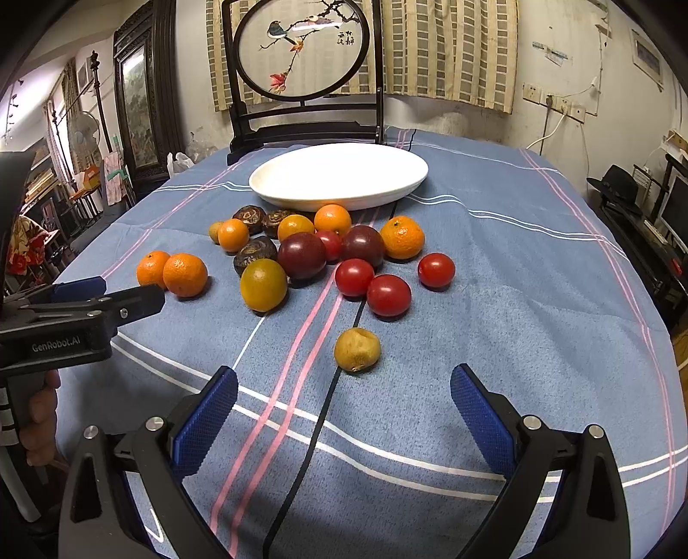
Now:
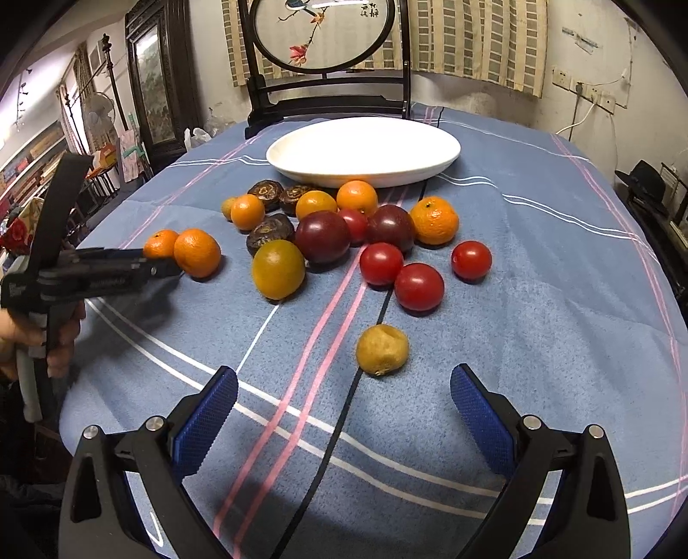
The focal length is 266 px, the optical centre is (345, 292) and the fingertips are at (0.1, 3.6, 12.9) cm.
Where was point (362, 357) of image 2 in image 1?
[339, 357]
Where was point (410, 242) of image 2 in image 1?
[380, 257]
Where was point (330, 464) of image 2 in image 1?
[316, 449]
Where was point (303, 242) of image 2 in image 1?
[285, 261]
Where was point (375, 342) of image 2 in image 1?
[350, 342]
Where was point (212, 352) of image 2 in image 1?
[205, 360]
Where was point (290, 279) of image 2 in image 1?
[275, 293]
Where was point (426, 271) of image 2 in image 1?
[394, 282]
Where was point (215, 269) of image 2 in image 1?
[203, 288]
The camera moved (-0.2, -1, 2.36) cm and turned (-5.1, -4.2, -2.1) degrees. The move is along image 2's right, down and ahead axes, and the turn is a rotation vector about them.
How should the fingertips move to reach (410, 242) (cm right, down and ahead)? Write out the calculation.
Same point in image 1: (380, 257)
Lens distortion: small
With the camera's turn undone = (380, 257) rotated by (5.1, 4.2, 2.1) degrees = (403, 234)
Parallax in y = 234 - 242 = -8 px, too small to triangulate
Depth by eye: about 19.2 cm
Right of the camera: about 4.9 cm
Down from the camera: about -3.8 cm
From the fingertips = (right, down, depth) - fingertips = (4.9, -3.8, 19.2) - (0.1, 3.6, 12.9) = (4.8, -7.4, 6.3) cm
Would the fingertips close on that exact spot? no
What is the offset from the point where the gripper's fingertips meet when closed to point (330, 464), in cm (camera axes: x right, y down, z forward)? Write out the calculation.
Same point in image 1: (316, 449)
Lens distortion: too large to triangulate
Depth by eye: about 11.0 cm
Right of the camera: about -0.7 cm
Down from the camera: about 8.4 cm
From the fingertips = (right, down, depth) - fingertips = (-0.7, 8.4, 11.0) - (0.1, 3.6, 12.9) = (-0.8, 4.8, -1.9) cm
Would the fingertips close on that exact spot? no
